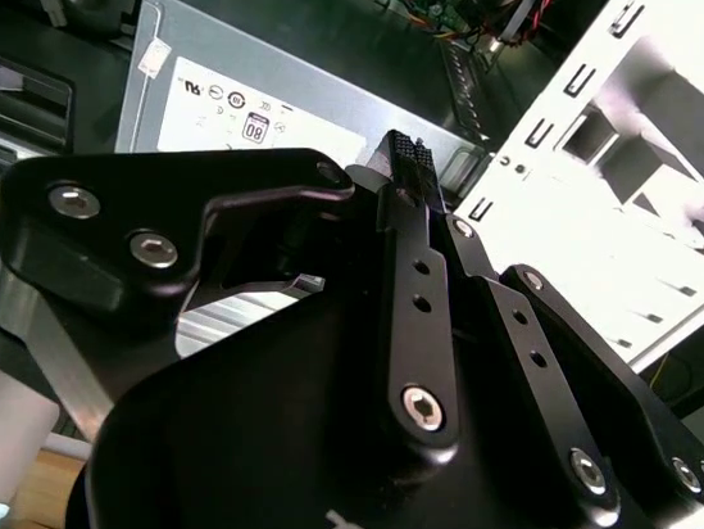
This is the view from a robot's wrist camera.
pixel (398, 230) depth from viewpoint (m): 0.109
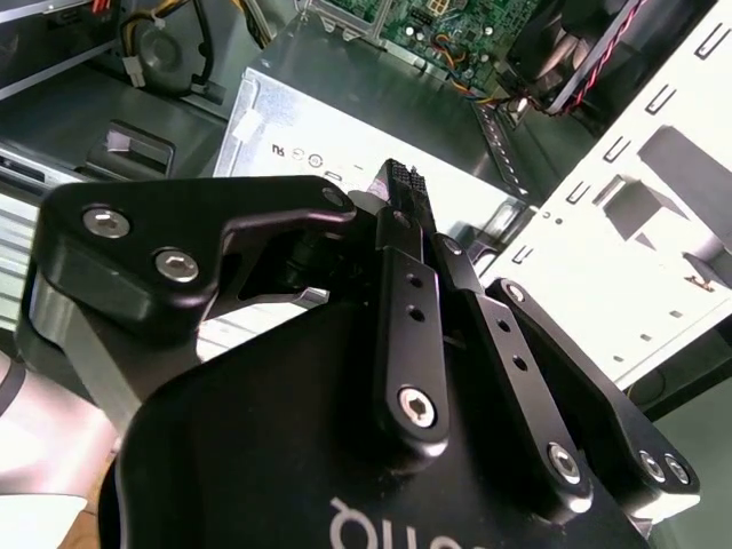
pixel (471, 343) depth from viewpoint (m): 0.100
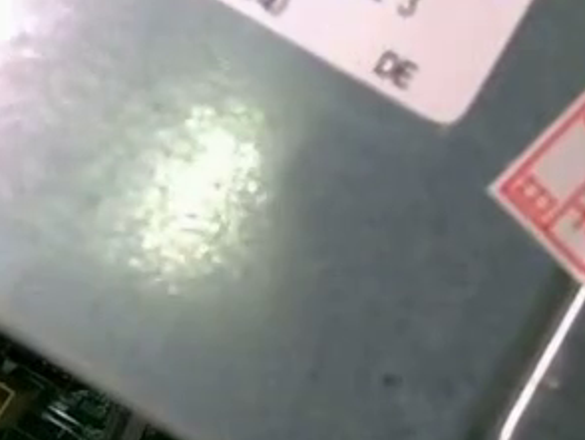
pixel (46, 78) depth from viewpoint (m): 0.041
